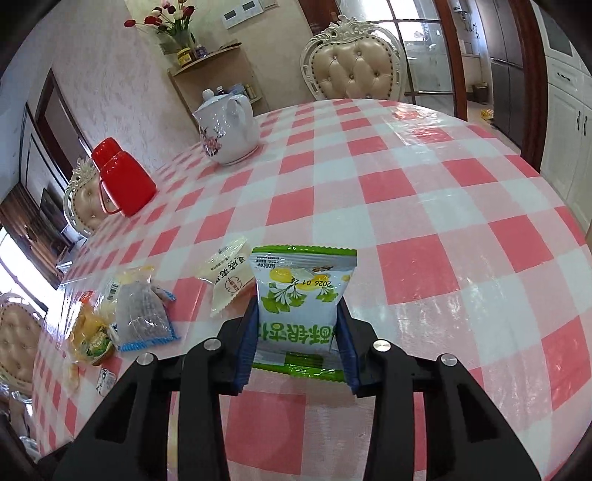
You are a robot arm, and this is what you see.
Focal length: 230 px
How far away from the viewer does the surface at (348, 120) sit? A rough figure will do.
Approx. 411mm.
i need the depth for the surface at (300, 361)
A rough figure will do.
Approx. 103mm.
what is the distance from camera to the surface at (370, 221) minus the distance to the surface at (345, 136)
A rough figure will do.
Approx. -151mm.
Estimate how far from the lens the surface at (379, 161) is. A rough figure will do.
Approx. 266mm.
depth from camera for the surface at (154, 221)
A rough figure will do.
Approx. 404mm.
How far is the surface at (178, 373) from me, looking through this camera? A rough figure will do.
Approx. 65mm.
